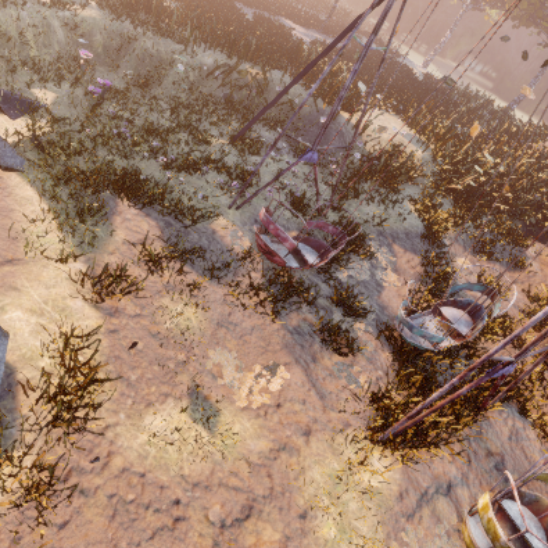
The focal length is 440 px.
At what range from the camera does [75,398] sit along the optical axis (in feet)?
16.4

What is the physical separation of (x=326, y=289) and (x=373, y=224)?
13.3 ft

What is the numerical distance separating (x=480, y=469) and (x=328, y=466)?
3.23 metres

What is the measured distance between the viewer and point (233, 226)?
1001 centimetres

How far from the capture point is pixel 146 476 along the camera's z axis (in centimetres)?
511

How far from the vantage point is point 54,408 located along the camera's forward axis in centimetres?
519

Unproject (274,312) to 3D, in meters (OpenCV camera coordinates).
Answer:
(-0.03, 0.75, 8.59)

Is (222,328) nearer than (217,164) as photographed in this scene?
Yes

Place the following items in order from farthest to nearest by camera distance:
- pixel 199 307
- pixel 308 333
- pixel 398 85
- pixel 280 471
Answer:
1. pixel 398 85
2. pixel 308 333
3. pixel 199 307
4. pixel 280 471

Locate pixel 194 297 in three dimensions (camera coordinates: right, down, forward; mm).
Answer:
(-1386, 405, 7579)

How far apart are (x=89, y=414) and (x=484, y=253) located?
13.4 metres

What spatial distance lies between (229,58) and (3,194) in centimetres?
1071

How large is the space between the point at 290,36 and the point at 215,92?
10178 millimetres

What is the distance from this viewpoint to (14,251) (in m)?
6.69

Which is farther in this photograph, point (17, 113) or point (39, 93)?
point (39, 93)

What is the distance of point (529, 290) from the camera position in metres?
14.0

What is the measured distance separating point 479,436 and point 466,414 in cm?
39

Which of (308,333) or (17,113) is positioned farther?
(17,113)

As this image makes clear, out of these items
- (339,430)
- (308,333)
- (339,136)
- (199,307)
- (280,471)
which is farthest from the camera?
(339,136)

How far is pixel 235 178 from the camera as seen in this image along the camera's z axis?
37.9 ft

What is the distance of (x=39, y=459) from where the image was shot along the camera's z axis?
4447 millimetres

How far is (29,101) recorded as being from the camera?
10168 millimetres

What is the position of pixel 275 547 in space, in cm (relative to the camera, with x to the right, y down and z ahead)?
(0, 317, 519)
